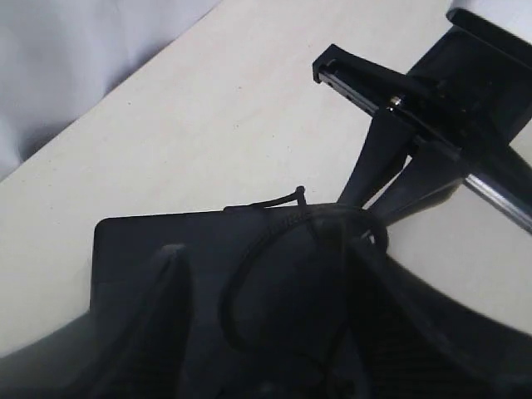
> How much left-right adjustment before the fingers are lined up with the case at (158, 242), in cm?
9.7 centimetres left
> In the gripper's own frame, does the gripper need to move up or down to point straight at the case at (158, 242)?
down
